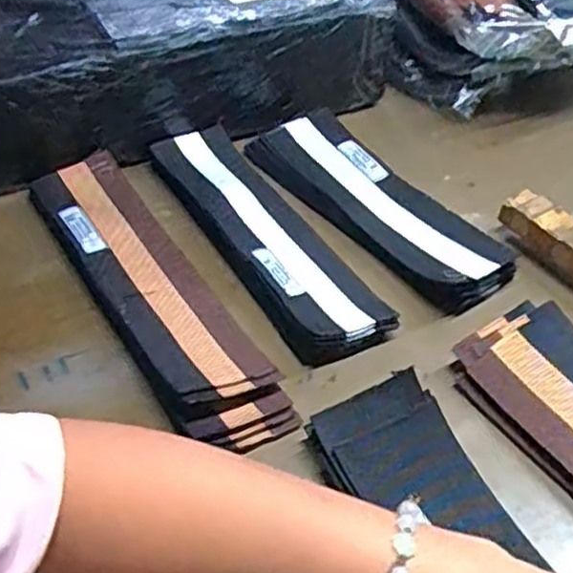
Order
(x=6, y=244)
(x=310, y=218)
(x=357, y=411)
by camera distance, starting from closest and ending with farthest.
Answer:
1. (x=357, y=411)
2. (x=6, y=244)
3. (x=310, y=218)

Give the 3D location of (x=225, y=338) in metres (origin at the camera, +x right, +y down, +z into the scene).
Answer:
(-0.047, 0.040, 0.574)

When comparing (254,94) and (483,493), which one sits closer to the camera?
(483,493)

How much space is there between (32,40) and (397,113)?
1.319 feet

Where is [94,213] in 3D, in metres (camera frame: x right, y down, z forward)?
(-0.173, -0.066, 0.648)

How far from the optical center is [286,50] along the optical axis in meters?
0.714

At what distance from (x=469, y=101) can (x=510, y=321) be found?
0.349 metres

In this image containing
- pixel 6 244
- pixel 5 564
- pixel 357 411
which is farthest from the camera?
pixel 6 244

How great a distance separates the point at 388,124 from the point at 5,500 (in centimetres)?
64.1

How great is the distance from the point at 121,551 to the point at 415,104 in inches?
25.67

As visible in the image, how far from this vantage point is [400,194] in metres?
0.697

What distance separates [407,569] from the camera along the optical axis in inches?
12.51

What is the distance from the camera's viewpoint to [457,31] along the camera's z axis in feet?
2.496

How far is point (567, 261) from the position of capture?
61.6 centimetres

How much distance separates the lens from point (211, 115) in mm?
730

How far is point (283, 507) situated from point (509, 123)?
621 millimetres

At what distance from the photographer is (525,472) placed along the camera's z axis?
0.501 metres

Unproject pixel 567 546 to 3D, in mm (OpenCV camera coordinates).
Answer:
(173, 159, 469)

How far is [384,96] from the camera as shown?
83.0 cm

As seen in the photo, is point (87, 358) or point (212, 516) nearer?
point (212, 516)

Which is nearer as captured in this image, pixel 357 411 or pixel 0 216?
pixel 357 411

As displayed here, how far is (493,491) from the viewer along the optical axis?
488 millimetres

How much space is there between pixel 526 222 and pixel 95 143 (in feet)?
1.336
